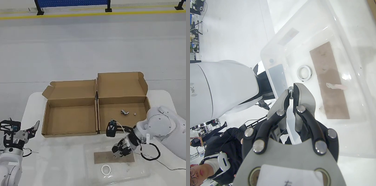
Is the point at (303, 35) at a shallower depth than the small bolt at (290, 89)?
No

Looking at this photo, is the point at (372, 134) farther from the camera than the point at (230, 14)?
No

What is the depth value of the point at (250, 38)? (Unit: cm)
141.8 centimeters

Between the small bolt at (290, 89) and the point at (372, 134), what's the distance? (Unit: cm)
24.7 centimeters

